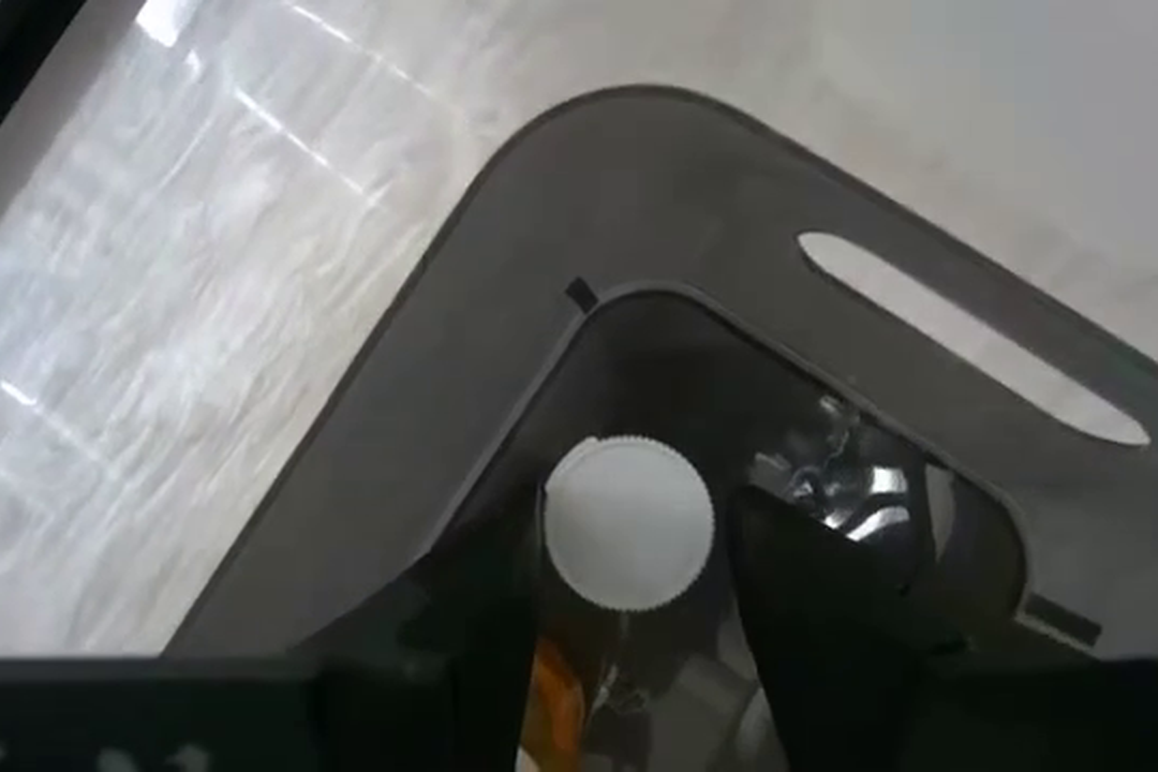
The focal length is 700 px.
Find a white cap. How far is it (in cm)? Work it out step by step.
Pixel: (627, 502)
Endpoints: (629, 438), (629, 610)
Apparent size = 610 - 438 = 172 px
Actual size ≈ 2.5 cm
Distance from the camera = focal length * actual size / apparent size = 700 * 2.5 / 172 = 10.2 cm
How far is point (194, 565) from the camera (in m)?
0.18
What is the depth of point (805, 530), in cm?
8.8
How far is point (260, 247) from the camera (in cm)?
18.1
